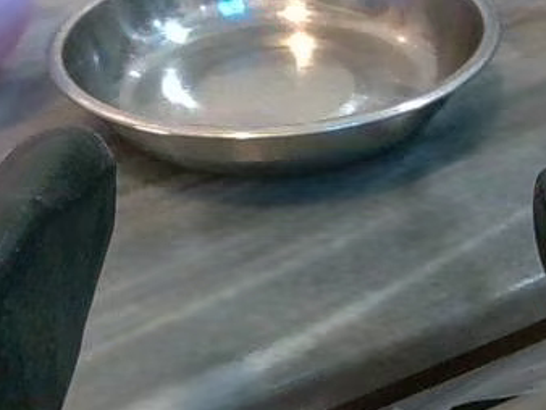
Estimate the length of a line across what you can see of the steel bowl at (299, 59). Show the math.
Actual size ≈ 14.8 cm
Edge pixels: (50, 66), (493, 54)
Size in pixels = sqrt((493 - 50)^2 + (66 - 54)^2) = 443 px
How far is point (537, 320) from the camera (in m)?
0.17
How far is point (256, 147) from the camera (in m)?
0.18
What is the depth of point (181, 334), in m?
0.16
